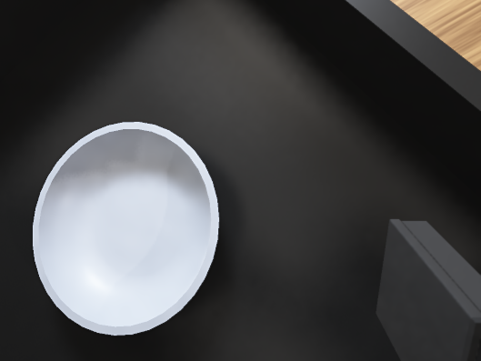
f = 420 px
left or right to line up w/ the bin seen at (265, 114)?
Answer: right
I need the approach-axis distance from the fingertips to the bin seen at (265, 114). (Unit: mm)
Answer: about 100 mm
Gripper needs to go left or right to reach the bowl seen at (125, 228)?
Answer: left
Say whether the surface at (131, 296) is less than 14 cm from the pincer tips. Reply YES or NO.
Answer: YES
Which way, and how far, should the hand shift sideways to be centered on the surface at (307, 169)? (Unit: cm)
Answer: right 4.6 cm
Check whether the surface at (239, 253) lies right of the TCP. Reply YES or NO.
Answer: YES
